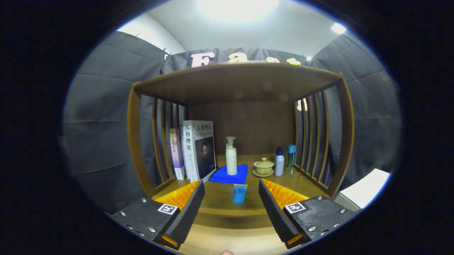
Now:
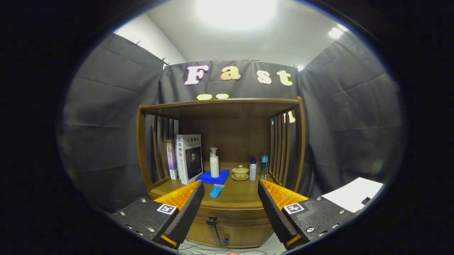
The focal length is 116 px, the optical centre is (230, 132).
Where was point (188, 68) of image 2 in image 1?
[192, 55]
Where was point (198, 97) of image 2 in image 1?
hidden
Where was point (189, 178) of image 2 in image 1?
[201, 178]
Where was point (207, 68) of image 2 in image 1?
[212, 55]
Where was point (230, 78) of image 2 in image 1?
[239, 64]
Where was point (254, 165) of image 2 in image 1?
[281, 157]
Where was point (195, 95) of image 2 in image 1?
hidden
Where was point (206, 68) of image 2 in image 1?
[212, 55]
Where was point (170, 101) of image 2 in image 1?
hidden
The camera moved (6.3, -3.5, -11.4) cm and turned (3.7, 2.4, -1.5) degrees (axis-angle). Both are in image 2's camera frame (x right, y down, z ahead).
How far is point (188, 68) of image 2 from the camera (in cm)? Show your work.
Same point in image 1: (192, 55)
Lens distortion: too large to triangulate
Depth ≈ 110.9 cm
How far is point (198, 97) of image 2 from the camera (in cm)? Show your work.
Same point in image 1: hidden, so can't triangulate
Depth ≈ 105.8 cm
